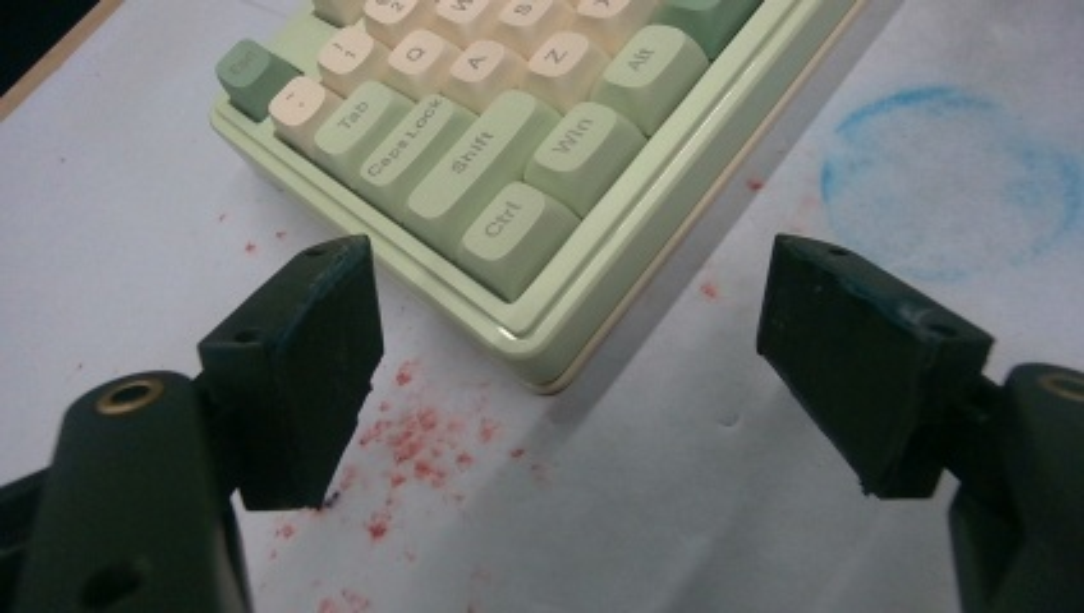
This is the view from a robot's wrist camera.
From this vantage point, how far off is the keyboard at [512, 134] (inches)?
4.7 in

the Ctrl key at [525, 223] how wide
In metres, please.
0.021 m

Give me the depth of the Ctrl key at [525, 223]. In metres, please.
0.110 m

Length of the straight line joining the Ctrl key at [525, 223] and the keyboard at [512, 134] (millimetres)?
24 mm

